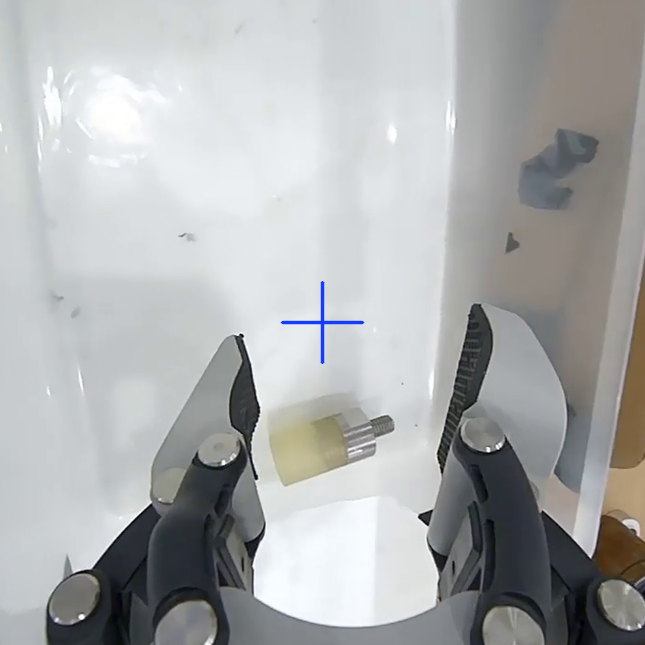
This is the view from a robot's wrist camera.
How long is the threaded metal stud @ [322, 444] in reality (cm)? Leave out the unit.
5.7
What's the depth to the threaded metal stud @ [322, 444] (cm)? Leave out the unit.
20.7
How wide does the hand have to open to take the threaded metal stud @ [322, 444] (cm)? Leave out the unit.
3.5
